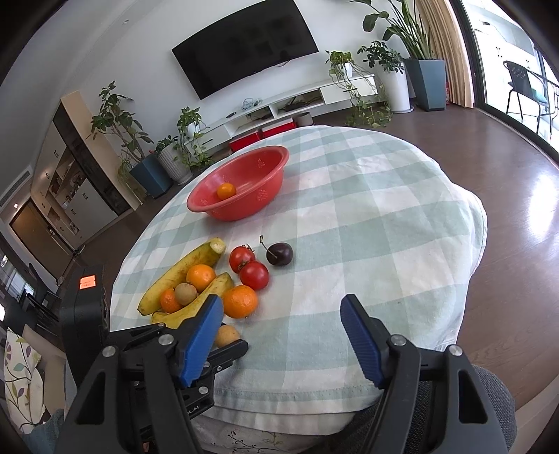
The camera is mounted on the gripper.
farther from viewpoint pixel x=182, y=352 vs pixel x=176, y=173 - pixel x=176, y=173
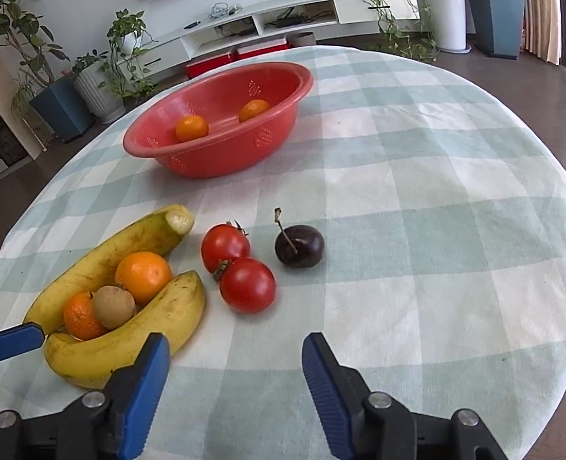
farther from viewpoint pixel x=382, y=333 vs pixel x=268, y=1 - pixel x=268, y=1
